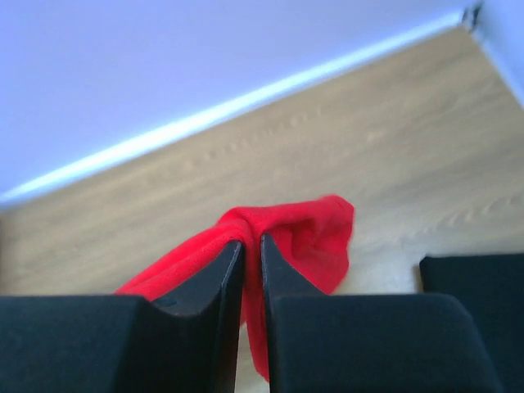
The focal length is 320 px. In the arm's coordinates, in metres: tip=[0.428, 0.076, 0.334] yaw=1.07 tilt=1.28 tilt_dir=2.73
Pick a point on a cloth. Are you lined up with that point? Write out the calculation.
Cloth: pixel (309, 231)
Where the gripper would land if lowered straight down: (251, 240)
Error right in the image ≈ 0.023 m
Error up in the image ≈ 0.012 m
Image right, in the arm's axes = (cos(yaw), sin(yaw)) = (cos(1.07), sin(1.07)) = (0.480, 0.877)
Image up, in the arm's axes = (-sin(yaw), cos(yaw)) = (-0.877, 0.480)
Move = error right × image right + error up × image up = 0.023 × (0.480, 0.877) + 0.012 × (-0.877, 0.480) = (0.001, 0.026) m
Goal = tip + move = (0.428, 0.076) + (0.001, 0.026) = (0.429, 0.102) m
Length of the move = √(0.001² + 0.026²) = 0.026 m
Lined up (within 0.02 m)? 0.026 ≥ 0.02, so no
